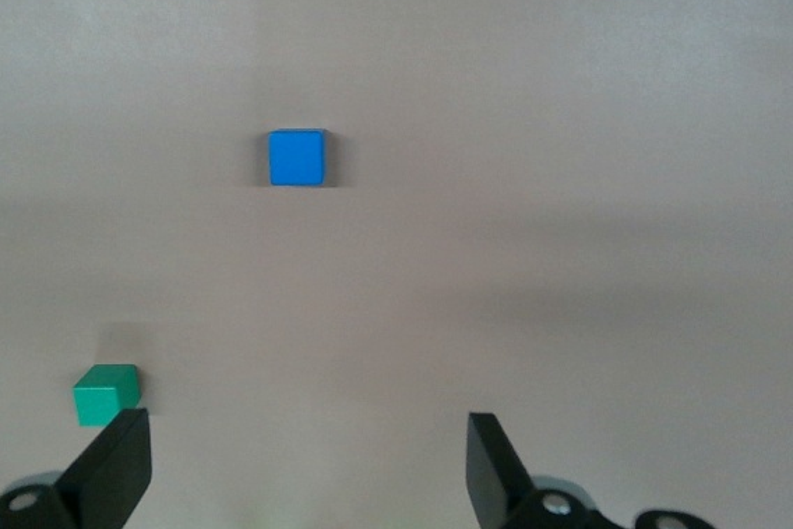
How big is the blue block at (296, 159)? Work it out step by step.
True size ≈ 5.1 cm
Endpoints: (296, 130), (296, 184)
Size in pixels = 184 - 130 = 54 px
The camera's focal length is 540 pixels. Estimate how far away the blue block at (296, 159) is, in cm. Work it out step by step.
Depth = focal length × true size / size in pixels = 540 × 5.1 / 54 = 51.0 cm
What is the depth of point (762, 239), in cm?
56.3
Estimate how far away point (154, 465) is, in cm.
65.4
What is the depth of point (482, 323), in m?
0.595
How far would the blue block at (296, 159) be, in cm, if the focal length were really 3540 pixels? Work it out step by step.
Depth = focal length × true size / size in pixels = 3540 × 5.1 / 54 = 334.3 cm
